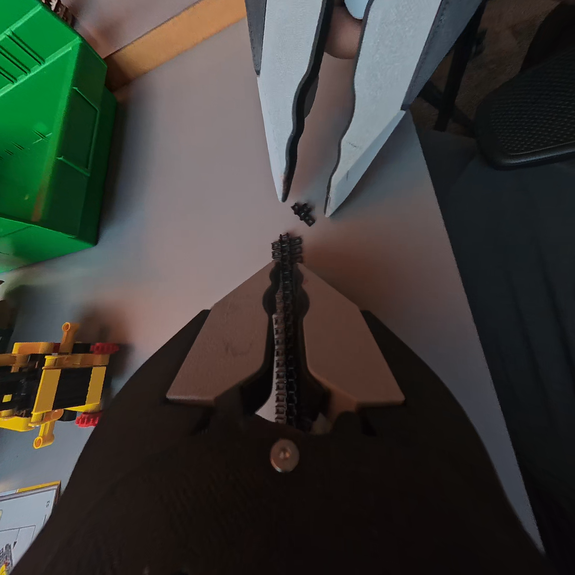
Q1. What's the distance between point (527, 564) and point (84, 190)? Use inches.
A1. Roughly 12.0 inches

Q2. How far is point (572, 207) from me, looking through this camera? Use inches.
A2. Roughly 7.6 inches

Q3. Report the depth value at point (84, 190). Use inches.
A3. Roughly 8.3 inches

Q4. Is distance camera to point (527, 564) smaller than 1 inch?
A4. Nope

Q5. Say the depth of point (190, 302). Use inches.
A5. Roughly 7.1 inches

Q6. What's the difference between how far point (138, 259) is and how far point (457, 366) is from the camera? Use inches.
A6. Roughly 3.6 inches

